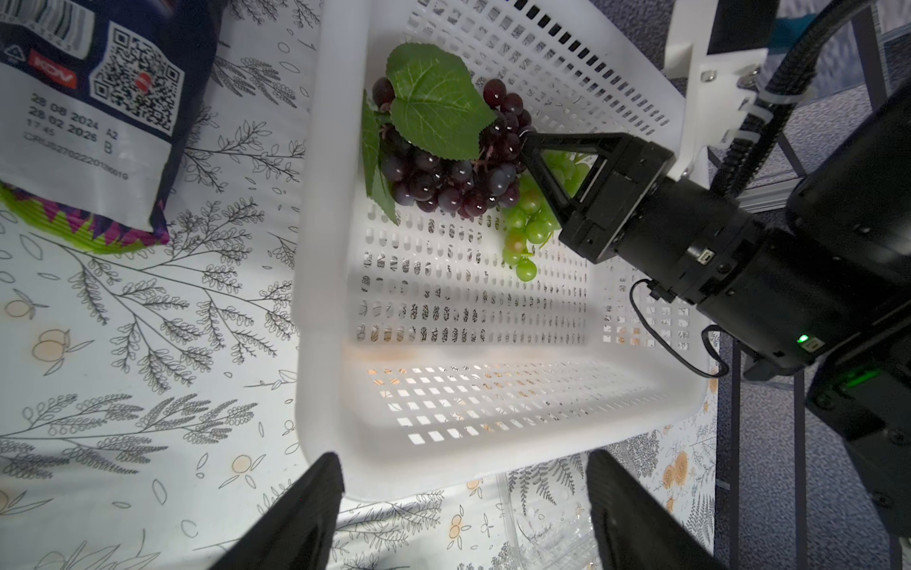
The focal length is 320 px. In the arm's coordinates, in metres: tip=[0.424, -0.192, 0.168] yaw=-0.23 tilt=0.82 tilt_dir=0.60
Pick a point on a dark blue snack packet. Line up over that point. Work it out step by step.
Dark blue snack packet: at (98, 99)
Spot straight below the gripper: (332, 383)
Error right in the picture ≈ -0.108 m
Error up in the picture ≈ 0.127 m
Picture right, in the arm's axes = (cos(yaw), sin(yaw)) = (cos(-0.23), sin(-0.23)) = (0.974, -0.228)
Picture up, in the arm's axes = (-sin(yaw), cos(yaw)) = (0.228, 0.974)
Move = error right × picture right + error up × picture up = -0.108 × (0.974, -0.228) + 0.127 × (0.228, 0.974) = (-0.076, 0.148) m
New position = tip + move = (0.424, -0.192) + (-0.076, 0.148) = (0.348, -0.044) m
Distance to move = √((-0.076)² + 0.148²) = 0.166 m
Lined up to begin with (within 0.02 m)? 0.166 ≥ 0.02, so no
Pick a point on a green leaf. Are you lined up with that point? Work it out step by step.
Green leaf: at (433, 103)
Spot straight below the gripper: (332, 383)
Error right in the picture ≈ 0.035 m
Error up in the picture ≈ 0.161 m
Picture right, in the arm's axes = (cos(yaw), sin(yaw)) = (cos(-0.23), sin(-0.23)) = (0.974, -0.228)
Picture up, in the arm's axes = (-sin(yaw), cos(yaw)) = (0.228, 0.974)
Move = error right × picture right + error up × picture up = 0.035 × (0.974, -0.228) + 0.161 × (0.228, 0.974) = (0.071, 0.149) m
New position = tip + move = (0.424, -0.192) + (0.071, 0.149) = (0.495, -0.043) m
Distance to move = √(0.071² + 0.149²) = 0.165 m
Lined up (within 0.02 m)? 0.165 ≥ 0.02, so no
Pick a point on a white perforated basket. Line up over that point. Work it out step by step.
White perforated basket: at (444, 463)
Spot straight below the gripper: (332, 383)
Error right in the picture ≈ 0.022 m
Error up in the picture ≈ -0.019 m
Picture right, in the arm's axes = (cos(yaw), sin(yaw)) = (cos(-0.23), sin(-0.23)) = (0.974, -0.228)
Picture up, in the arm's axes = (-sin(yaw), cos(yaw)) = (0.228, 0.974)
Move = error right × picture right + error up × picture up = 0.022 × (0.974, -0.228) + (-0.019) × (0.228, 0.974) = (0.017, -0.024) m
New position = tip + move = (0.424, -0.192) + (0.017, -0.024) = (0.441, -0.216) m
Distance to move = √(0.017² + (-0.024)²) = 0.029 m
Lined up to begin with (within 0.02 m)? 0.029 ≥ 0.02, so no
